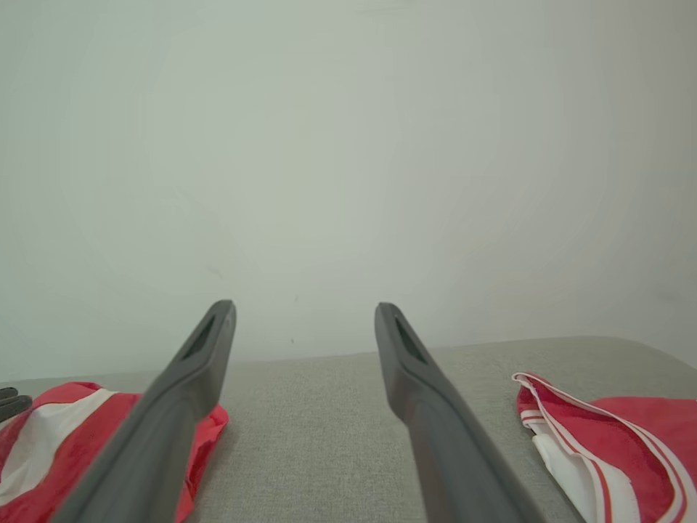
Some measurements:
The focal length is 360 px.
<question>I'm checking: pixel (277, 475) further than 0.2 m from the camera? Write 1 for yes and 0 for no.</question>
<answer>1</answer>
<question>Is the distance from the camera to pixel (298, 454) greater than the distance to pixel (32, 99)? Write 1 for yes and 0 for no.</question>
<answer>0</answer>
<question>Estimate the depth separation of pixel (661, 98) relative to pixel (552, 415). Measure in m. Roughly is fine.</question>
<answer>0.33 m</answer>
<question>From this vantage point, how far off is pixel (23, 178) in m? Roughly is fine.</question>
<answer>0.64 m</answer>
<question>Report the point-to-point distance between pixel (277, 475) and pixel (23, 178). Measure in m. Roughly is fine.</question>
<answer>0.78 m</answer>
